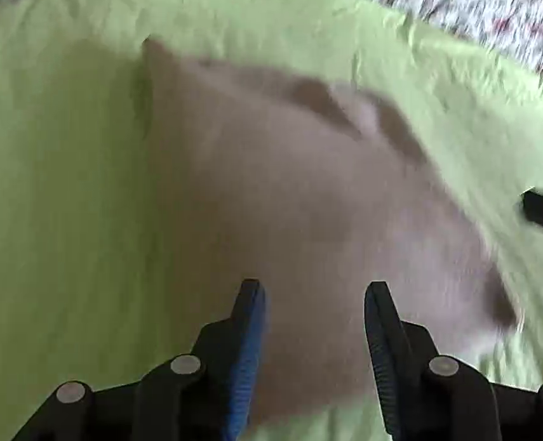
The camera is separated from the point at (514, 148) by 49 cm.
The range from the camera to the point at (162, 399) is 7 cm.
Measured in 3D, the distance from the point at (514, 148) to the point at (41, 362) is 60 cm.
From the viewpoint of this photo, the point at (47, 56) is 28 cm away.
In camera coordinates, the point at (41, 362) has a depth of 16 cm.
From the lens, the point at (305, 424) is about 19 cm away.
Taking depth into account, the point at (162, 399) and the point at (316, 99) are 28 cm apart.
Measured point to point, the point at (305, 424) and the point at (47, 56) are 35 cm apart.
